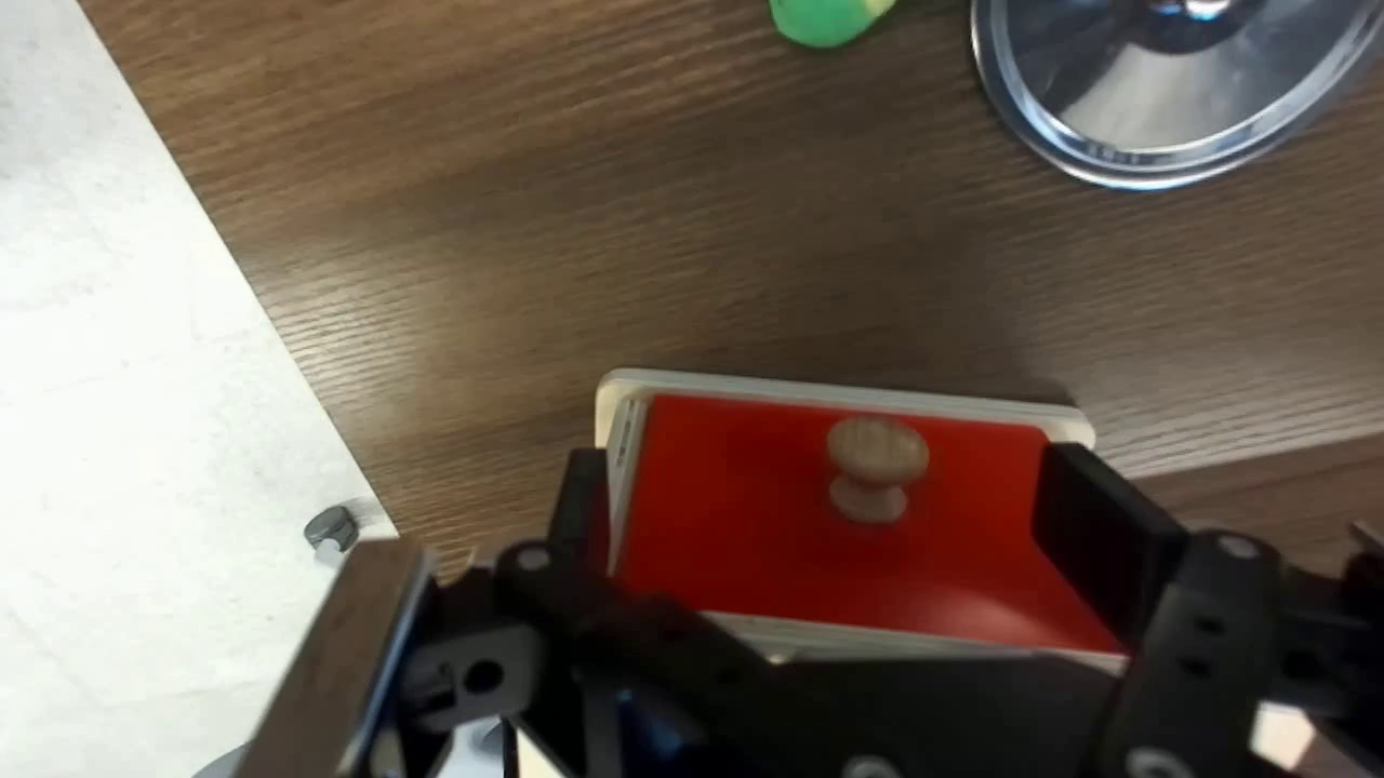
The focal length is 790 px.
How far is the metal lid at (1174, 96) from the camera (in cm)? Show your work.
Actual span ≈ 8.2 cm
Opposite edges: (986, 96), (1336, 96)
Span in pixels = 1336 - 986 = 350 px
Depth = focal length * actual span / span in pixels = 790 * 8.2 / 350 = 18.5 cm
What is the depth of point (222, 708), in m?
1.431
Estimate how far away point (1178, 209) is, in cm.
21.0
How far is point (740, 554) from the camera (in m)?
0.170
